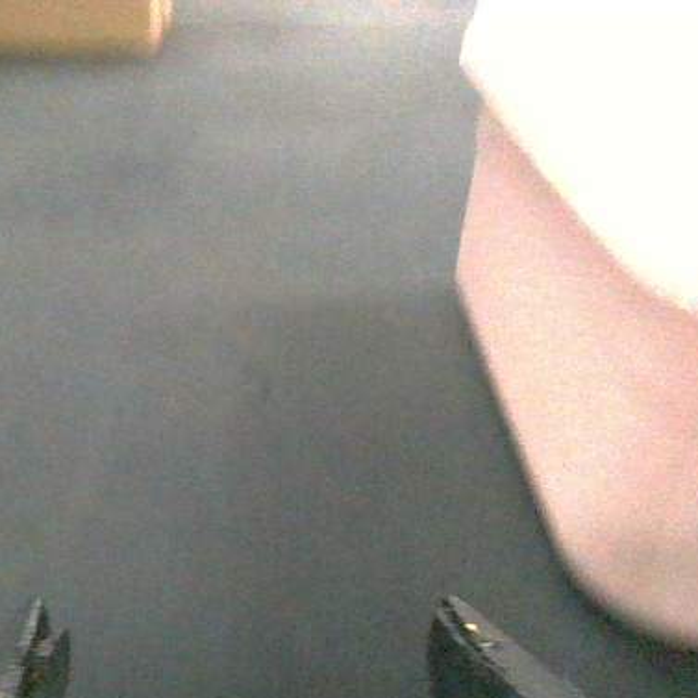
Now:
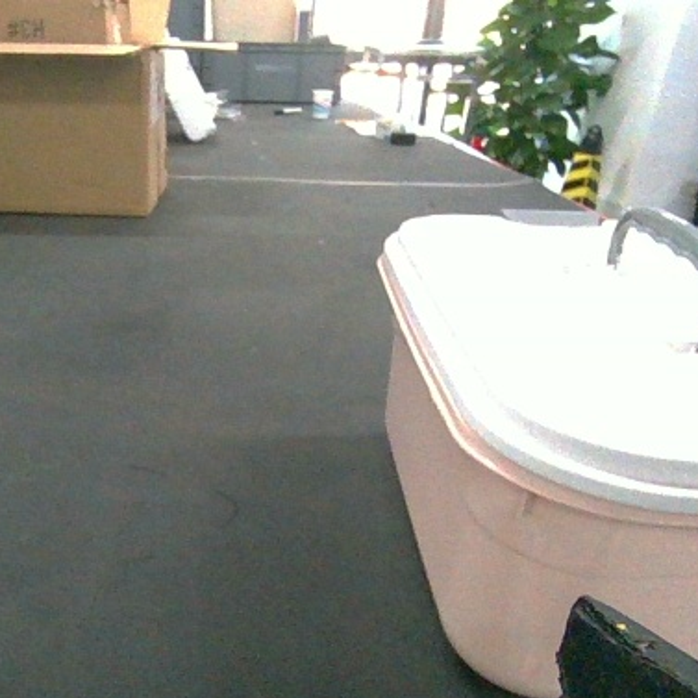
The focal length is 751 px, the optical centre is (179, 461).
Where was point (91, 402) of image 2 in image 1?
[84, 261]
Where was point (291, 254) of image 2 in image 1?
[322, 85]
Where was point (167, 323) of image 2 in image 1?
[176, 166]
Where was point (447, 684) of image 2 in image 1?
[565, 614]
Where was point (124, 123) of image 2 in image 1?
out of view
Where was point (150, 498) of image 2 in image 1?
[158, 376]
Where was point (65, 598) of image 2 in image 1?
[48, 508]
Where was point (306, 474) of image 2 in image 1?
[355, 340]
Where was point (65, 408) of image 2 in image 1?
[52, 269]
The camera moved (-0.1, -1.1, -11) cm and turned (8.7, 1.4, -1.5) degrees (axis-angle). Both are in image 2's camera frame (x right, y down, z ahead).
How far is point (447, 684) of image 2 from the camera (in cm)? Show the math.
Same point in image 1: (565, 614)
Lens distortion: small
Without the rotation = (565, 614) rotated by (-8.7, -1.4, 1.5) degrees = (553, 745)
Shift in x = 553 - 447 = 106 px
Pixels from centre = 553 - 179 = 374 px
Depth = (focal length · move right - pixels from centre · move ahead) / shift = (751 · (-0.1) - 374 · (-11)) / 106 = (-75.1 - (-4114)) / 106 = 4038.9 / 106 = 38.1 cm
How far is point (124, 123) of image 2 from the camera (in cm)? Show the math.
Same point in image 1: out of view, so can't triangulate
Depth by eye ≈ 114.1 cm
